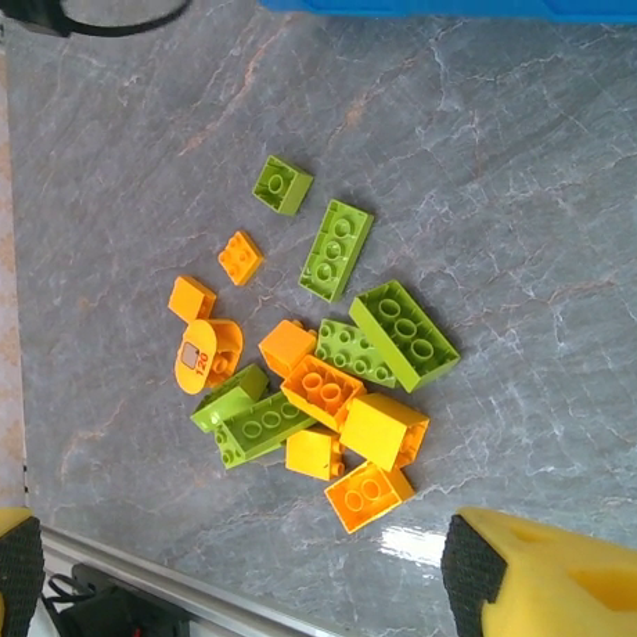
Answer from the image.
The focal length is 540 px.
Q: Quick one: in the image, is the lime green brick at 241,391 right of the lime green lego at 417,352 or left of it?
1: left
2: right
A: 1
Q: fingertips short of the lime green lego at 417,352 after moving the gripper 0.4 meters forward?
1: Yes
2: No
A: 2
